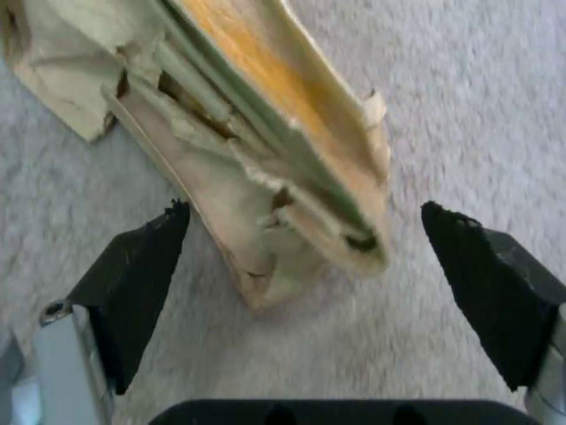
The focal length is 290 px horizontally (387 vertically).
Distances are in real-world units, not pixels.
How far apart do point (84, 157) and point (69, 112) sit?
0.014 meters

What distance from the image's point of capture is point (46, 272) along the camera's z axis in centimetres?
10.2

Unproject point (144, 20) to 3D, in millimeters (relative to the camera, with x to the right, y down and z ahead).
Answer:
(-50, -51, 101)

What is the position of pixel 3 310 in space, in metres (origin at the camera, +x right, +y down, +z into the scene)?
(-0.096, 0.025, 0.098)

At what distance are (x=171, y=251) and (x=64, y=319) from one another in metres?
0.040

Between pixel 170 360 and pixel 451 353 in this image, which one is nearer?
pixel 170 360

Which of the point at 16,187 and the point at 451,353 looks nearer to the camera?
the point at 16,187

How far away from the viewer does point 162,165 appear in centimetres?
11.6

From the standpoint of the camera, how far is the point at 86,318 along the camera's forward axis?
6.7 cm

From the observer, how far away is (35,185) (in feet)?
0.341

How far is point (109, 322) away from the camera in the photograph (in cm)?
7.1

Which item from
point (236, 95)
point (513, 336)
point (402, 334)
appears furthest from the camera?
point (402, 334)

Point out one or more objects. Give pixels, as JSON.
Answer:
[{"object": "paper bag", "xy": [265, 177]}]

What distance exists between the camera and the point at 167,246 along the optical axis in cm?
10.0

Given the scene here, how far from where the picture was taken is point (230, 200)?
0.114 metres

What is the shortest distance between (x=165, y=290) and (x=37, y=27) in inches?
3.47

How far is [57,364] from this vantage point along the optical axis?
0.060m

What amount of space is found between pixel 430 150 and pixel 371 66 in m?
0.045
